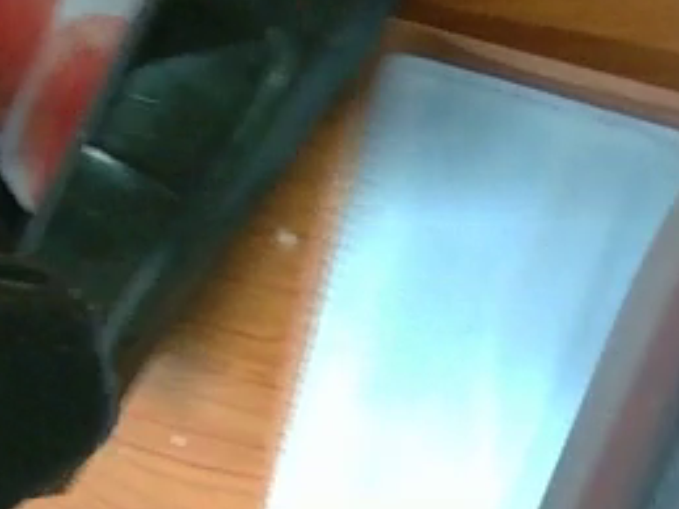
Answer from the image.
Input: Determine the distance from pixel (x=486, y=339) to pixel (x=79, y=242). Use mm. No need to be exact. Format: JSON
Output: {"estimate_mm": 63}
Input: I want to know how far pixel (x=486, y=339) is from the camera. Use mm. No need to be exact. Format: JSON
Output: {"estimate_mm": 152}
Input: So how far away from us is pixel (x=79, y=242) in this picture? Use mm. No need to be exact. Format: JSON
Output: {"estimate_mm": 158}
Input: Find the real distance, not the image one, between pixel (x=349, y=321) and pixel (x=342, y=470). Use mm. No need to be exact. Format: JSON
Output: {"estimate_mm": 26}
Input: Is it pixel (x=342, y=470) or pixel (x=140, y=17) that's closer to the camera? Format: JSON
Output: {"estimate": "pixel (x=140, y=17)"}
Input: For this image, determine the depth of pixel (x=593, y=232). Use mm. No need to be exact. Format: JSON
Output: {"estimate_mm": 139}
